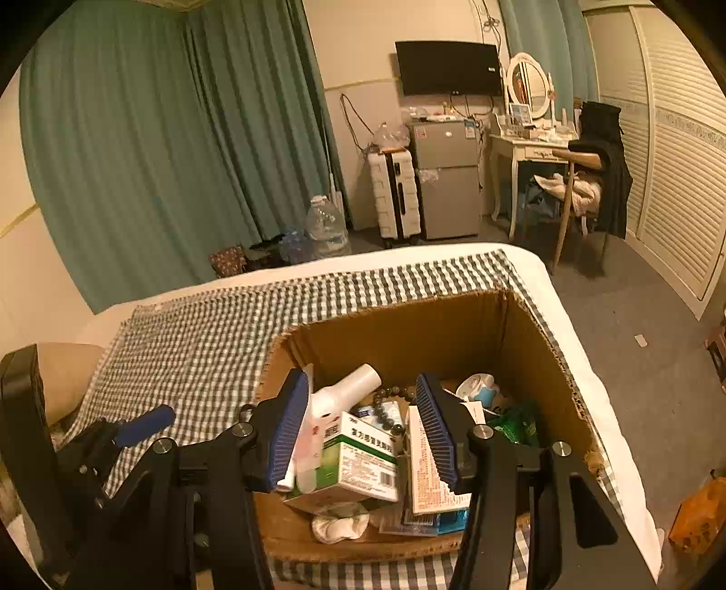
The open cardboard box @ (408, 326) appears at a camera distance of 29 centimetres.
Measured from the camera, the point at (183, 260) is 141 centimetres away.
Looking at the small fridge @ (447, 177) and the point at (257, 484), what sits nearer the lens is the point at (257, 484).
As for the white suitcase @ (394, 199) and the point at (301, 184), the farther away is the point at (301, 184).
Measured from the camera, the dressing table @ (531, 145) is 129 centimetres away.
Of the point at (183, 117) and the medicine boxes @ (358, 458), the more remote from the camera is the point at (183, 117).
Looking at the point at (253, 153) and the point at (571, 176), the camera sits closer to the point at (571, 176).
